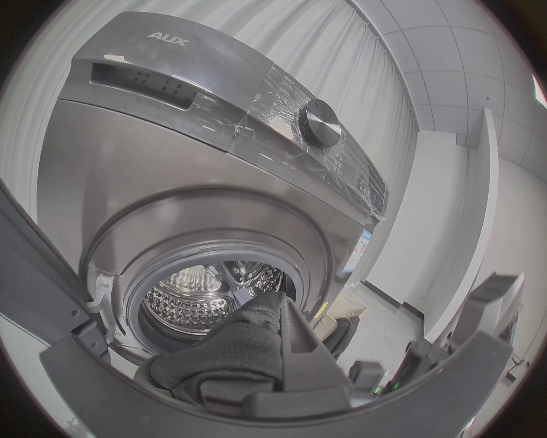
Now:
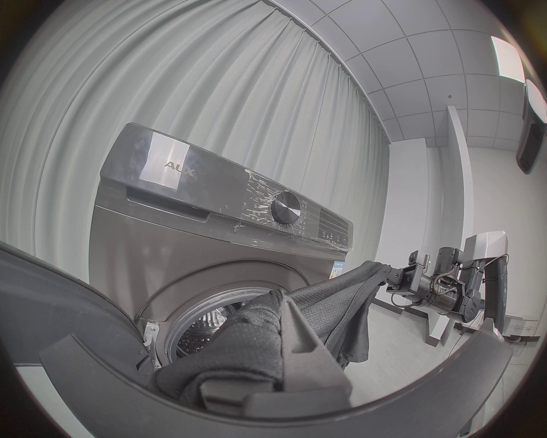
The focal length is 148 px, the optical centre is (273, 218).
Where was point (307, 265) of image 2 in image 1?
[333, 225]
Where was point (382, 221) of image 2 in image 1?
[398, 209]
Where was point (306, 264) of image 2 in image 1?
[333, 223]
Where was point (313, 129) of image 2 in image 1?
[343, 91]
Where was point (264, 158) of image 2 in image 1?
hidden
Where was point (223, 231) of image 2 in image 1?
[215, 130]
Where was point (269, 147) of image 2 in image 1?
hidden
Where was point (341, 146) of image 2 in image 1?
[370, 117]
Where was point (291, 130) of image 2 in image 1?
[319, 86]
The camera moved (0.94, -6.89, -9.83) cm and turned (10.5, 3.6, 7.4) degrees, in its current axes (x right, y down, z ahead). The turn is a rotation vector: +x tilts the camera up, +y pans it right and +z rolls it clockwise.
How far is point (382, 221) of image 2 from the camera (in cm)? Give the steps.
In image 1: (398, 209)
Lens distortion: too large to triangulate
Depth ≈ 205.3 cm
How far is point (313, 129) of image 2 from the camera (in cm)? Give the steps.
In image 1: (343, 91)
Lens distortion: too large to triangulate
Depth ≈ 104.6 cm
